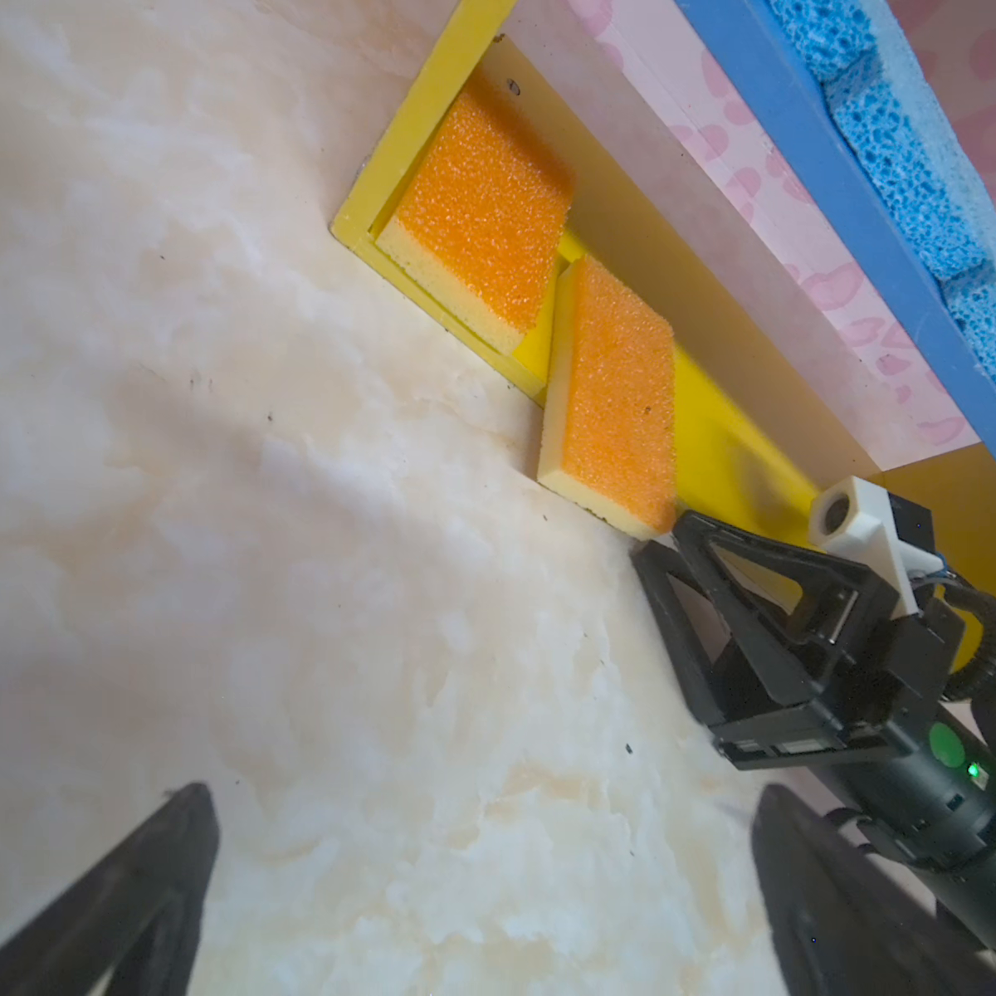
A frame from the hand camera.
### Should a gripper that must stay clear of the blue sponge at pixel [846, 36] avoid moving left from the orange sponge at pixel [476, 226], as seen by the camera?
no

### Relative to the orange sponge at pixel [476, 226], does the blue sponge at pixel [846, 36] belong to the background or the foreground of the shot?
the foreground

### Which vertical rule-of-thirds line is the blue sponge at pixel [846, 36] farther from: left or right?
left

